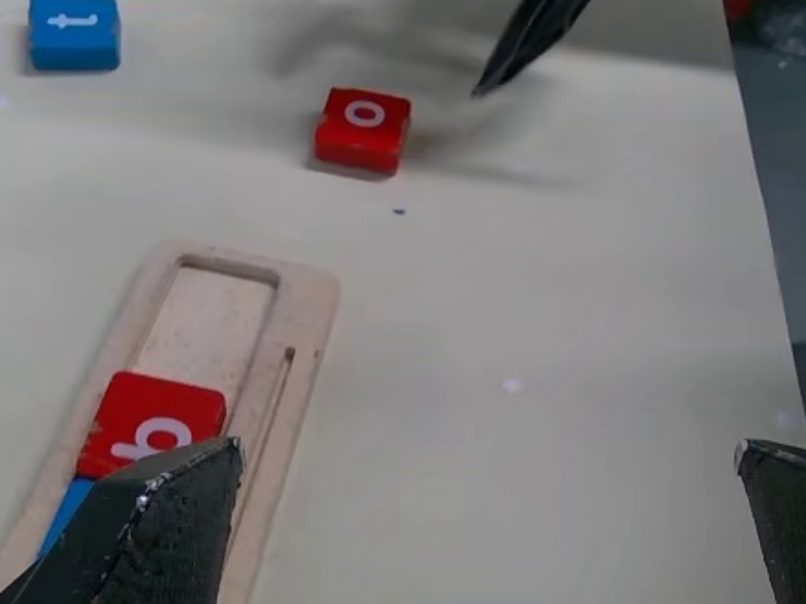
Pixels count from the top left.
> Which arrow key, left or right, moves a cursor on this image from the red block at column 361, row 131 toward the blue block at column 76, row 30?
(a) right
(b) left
b
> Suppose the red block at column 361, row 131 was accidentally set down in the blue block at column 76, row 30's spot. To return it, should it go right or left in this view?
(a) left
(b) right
b
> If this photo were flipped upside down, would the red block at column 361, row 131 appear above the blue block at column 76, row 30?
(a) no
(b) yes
b
